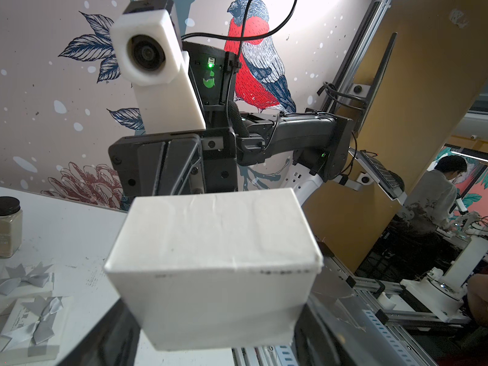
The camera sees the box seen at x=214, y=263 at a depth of 66mm.
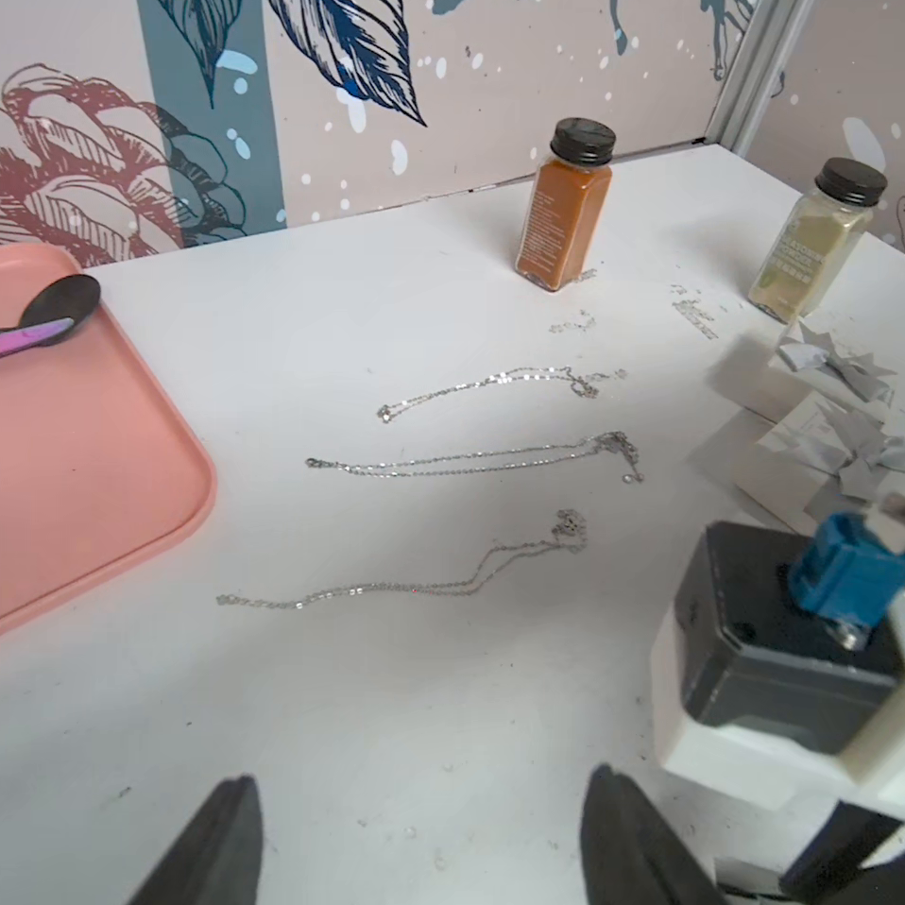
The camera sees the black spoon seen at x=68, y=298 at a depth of 390mm.
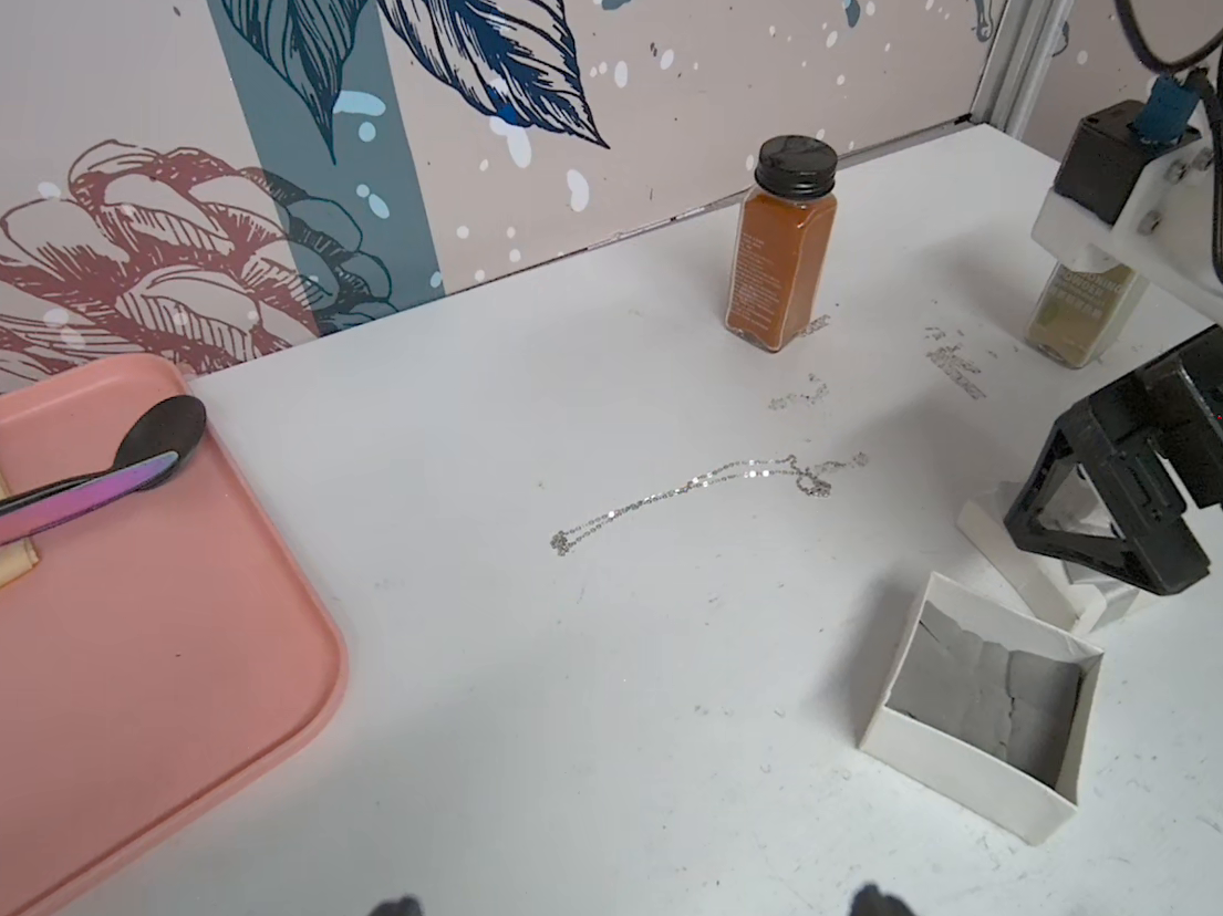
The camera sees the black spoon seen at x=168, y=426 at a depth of 377mm.
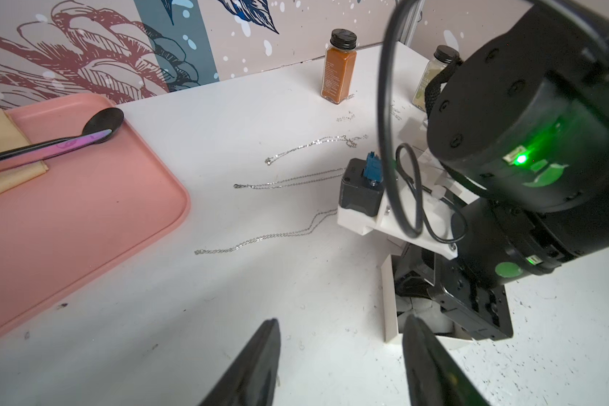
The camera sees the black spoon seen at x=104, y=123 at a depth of 311mm.
